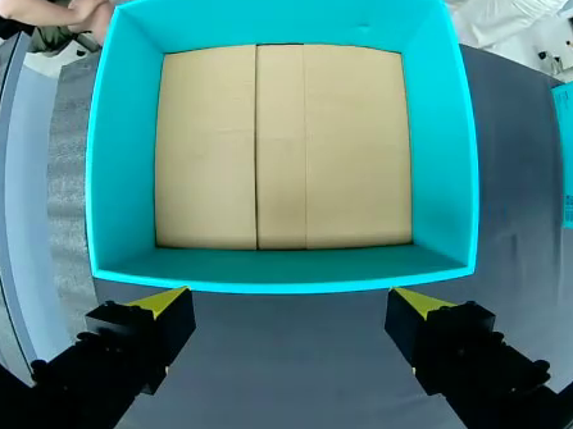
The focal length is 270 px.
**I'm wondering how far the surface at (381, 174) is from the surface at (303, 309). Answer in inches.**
approx. 8.3in

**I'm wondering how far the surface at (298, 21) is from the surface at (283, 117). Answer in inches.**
approx. 5.0in

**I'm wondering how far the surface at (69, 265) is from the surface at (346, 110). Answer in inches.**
approx. 20.7in

